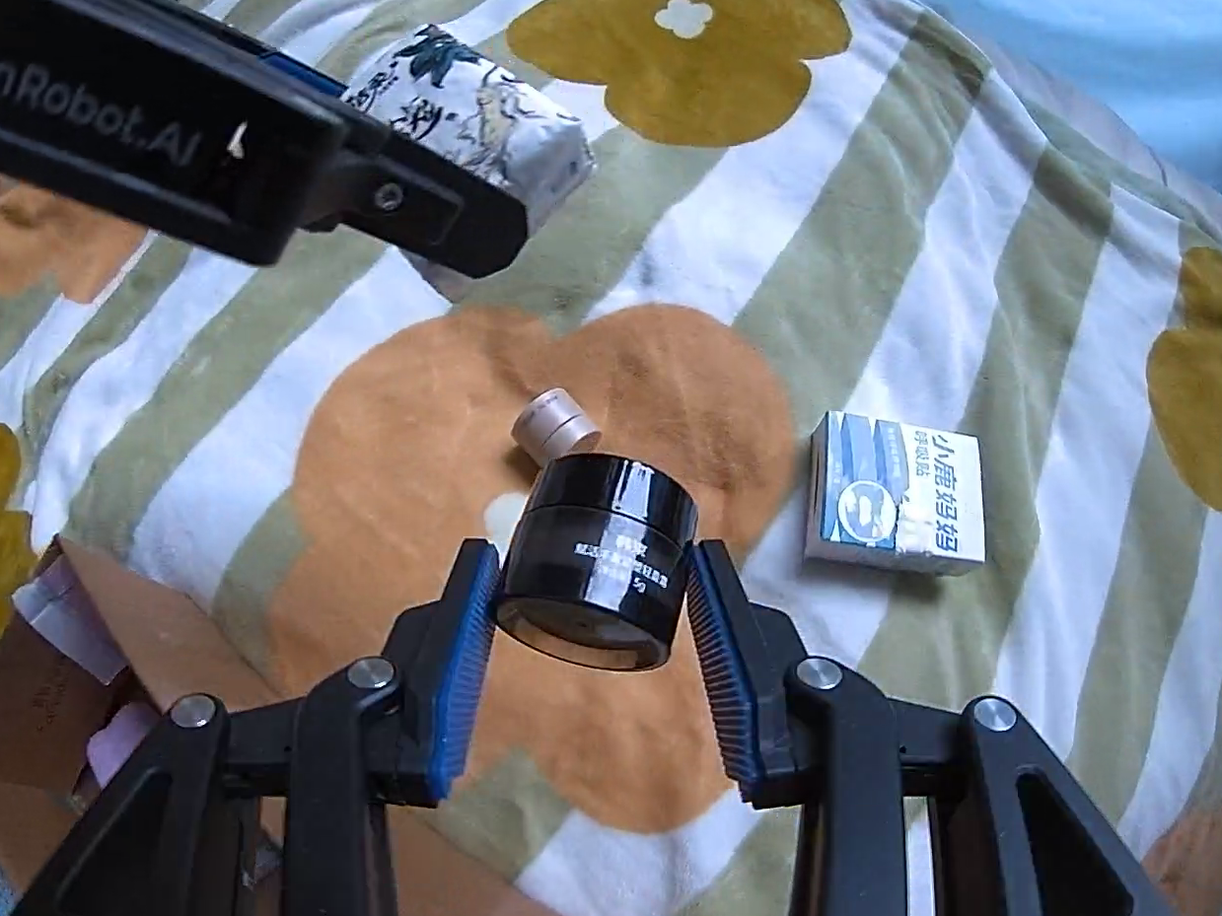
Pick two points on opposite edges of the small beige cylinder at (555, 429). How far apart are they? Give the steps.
Actual span ≈ 3.2 cm
Endpoints: (526, 454), (581, 408)
Span in pixels = √((581 - 526)² + (454 - 408)²) = 72 px
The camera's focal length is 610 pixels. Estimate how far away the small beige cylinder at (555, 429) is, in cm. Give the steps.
Distance from the camera = focal length × actual span / span in pixels = 610 × 3.2 / 72 = 27.1 cm
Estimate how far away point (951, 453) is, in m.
0.249
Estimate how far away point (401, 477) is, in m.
0.281
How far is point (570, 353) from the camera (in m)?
0.301
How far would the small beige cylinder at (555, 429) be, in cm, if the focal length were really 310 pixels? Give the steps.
Distance from the camera = focal length × actual span / span in pixels = 310 × 3.2 / 72 = 13.8 cm
